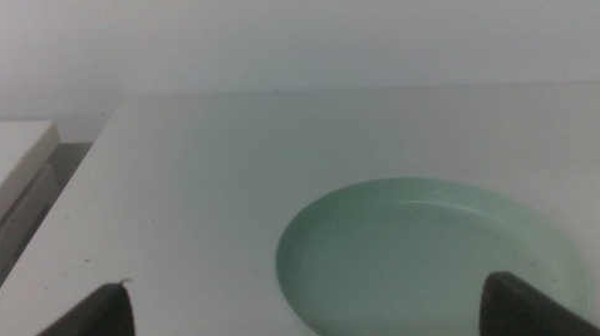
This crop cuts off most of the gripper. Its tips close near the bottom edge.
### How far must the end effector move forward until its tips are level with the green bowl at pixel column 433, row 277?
0.220 m

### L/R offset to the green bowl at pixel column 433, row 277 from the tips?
right: 0.090 m

